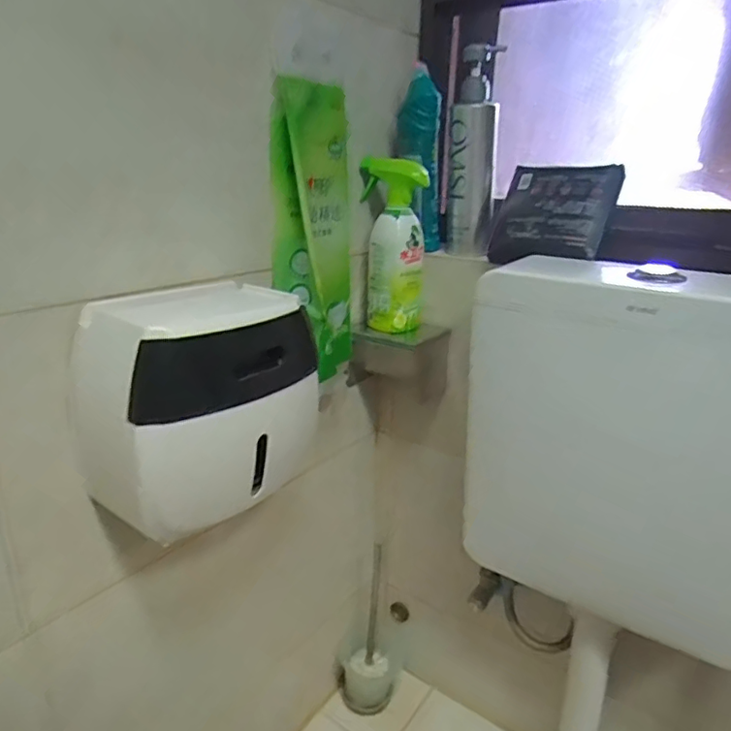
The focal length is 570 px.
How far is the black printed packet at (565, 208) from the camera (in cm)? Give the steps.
Edge pixels: (489, 261), (623, 166)
Physical size: about 21.1 cm
Size in pixels = sqrt((623 - 489)^2 + (261 - 166)^2) = 164 px
Depth = focal length * physical size / size in pixels = 570 * 21.1 / 164 = 73.3 cm
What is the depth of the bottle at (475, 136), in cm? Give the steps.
Edge pixels: (482, 43), (463, 254)
Physical size: about 28.8 cm
Size in pixels = sqrt((482 - 463)^2 + (254 - 43)^2) = 212 px
Depth = focal length * physical size / size in pixels = 570 * 28.8 / 212 = 77.4 cm
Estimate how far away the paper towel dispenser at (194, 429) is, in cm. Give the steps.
Edge pixels: (186, 286), (186, 537)
Physical size: about 24.8 cm
Size in pixels = 537 - 286 = 251 px
Depth = focal length * physical size / size in pixels = 570 * 24.8 / 251 = 56.3 cm
